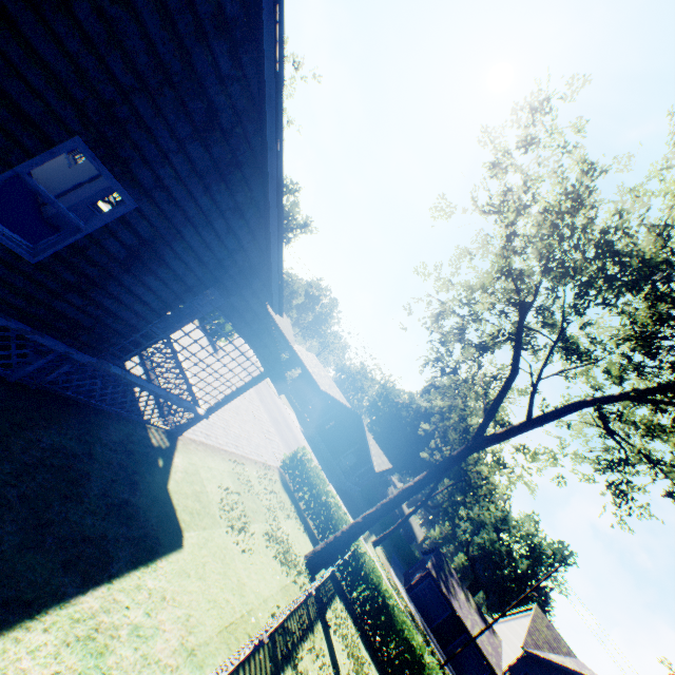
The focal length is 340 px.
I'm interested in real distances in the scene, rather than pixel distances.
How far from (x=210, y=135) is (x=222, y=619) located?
8.96 meters

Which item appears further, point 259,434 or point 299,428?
point 299,428

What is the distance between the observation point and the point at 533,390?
1329cm

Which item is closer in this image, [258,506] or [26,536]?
[26,536]

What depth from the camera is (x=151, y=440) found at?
8.64 meters

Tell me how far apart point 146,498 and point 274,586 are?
533cm

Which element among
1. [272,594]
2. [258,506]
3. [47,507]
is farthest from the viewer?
[258,506]

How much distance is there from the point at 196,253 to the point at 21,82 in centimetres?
285

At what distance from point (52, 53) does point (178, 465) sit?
28.4 feet

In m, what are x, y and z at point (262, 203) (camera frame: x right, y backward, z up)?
(-1.32, -5.91, 2.36)

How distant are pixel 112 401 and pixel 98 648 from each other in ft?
14.9

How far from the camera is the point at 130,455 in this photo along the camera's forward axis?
7496 mm

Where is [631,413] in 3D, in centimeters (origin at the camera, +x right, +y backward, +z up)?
(1403, -1612, -365)

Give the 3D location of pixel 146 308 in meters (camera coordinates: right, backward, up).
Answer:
(-3.50, -6.18, 0.53)

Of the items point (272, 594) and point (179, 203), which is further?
point (272, 594)

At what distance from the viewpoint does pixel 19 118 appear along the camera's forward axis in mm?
3561

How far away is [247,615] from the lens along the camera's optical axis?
787 centimetres

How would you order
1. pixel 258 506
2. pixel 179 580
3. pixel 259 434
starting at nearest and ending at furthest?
pixel 179 580 < pixel 258 506 < pixel 259 434

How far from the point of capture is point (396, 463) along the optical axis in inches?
2486

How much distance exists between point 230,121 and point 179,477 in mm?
8258

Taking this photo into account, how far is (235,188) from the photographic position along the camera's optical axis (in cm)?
545

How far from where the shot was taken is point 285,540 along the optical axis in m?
13.0

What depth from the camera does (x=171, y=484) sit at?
8.26 metres
